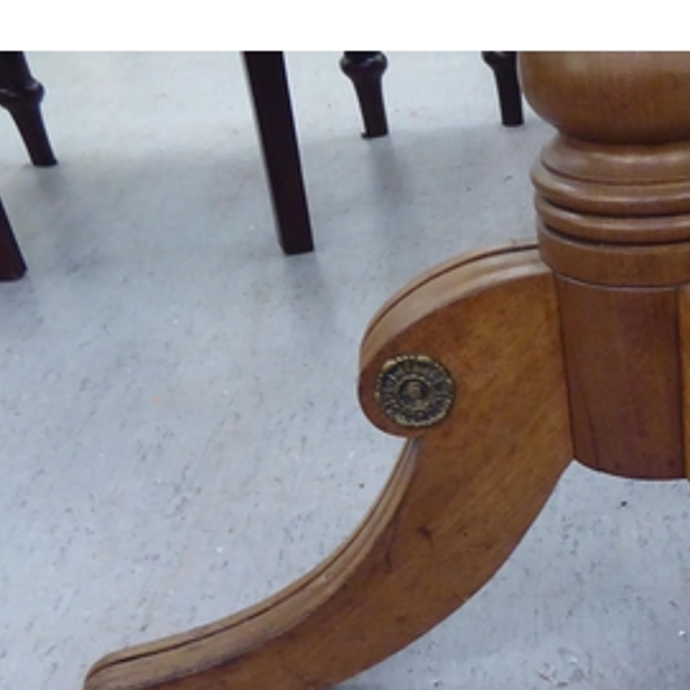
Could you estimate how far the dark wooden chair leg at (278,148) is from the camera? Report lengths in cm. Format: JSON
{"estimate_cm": 188}
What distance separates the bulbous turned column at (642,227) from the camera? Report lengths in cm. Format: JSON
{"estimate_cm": 102}
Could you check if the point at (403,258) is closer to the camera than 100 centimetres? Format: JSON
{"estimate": false}
